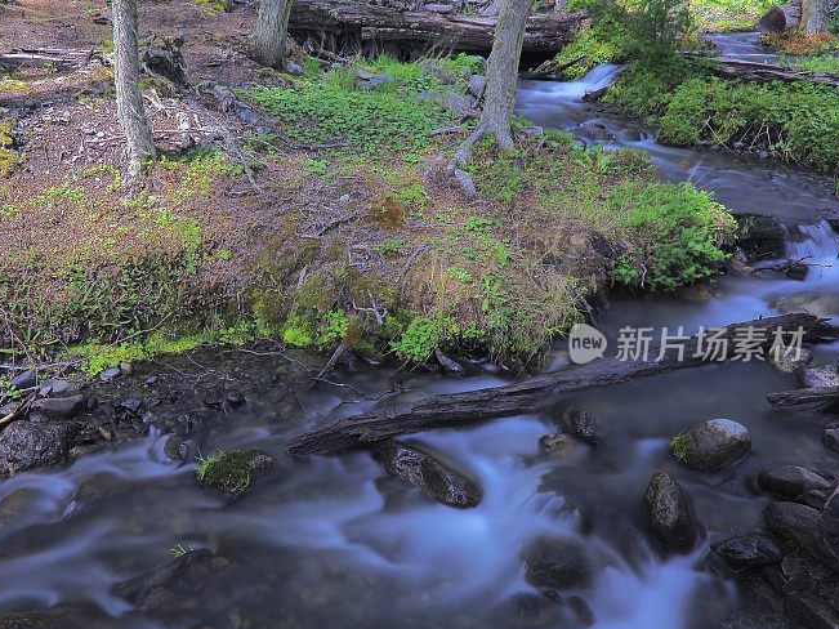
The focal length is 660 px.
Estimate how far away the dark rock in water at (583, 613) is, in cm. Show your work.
Edge pixels: (571, 595), (591, 625)
Actual size ≈ 25.1 cm
Size in pixels = √((591 − 571)² + (625 − 595)²) = 36 px
Distance from the camera = focal length × actual size ÷ size in pixels = 660 × 25.1 ÷ 36 = 460.2 cm
